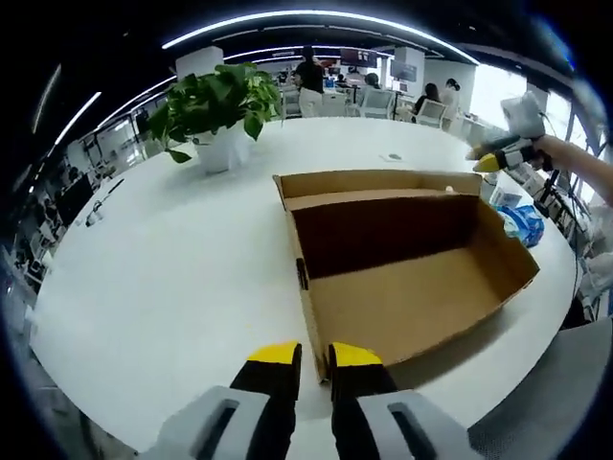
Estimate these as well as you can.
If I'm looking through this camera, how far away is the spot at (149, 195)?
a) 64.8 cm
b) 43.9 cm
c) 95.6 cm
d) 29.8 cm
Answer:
b) 43.9 cm
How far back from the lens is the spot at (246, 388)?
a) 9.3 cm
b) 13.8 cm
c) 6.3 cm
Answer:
c) 6.3 cm
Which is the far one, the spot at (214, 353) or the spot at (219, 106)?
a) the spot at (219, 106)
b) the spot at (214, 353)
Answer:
a) the spot at (219, 106)
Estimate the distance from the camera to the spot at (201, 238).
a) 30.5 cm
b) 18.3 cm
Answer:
a) 30.5 cm
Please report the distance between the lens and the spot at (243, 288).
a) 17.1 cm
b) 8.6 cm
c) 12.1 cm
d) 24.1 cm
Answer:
d) 24.1 cm
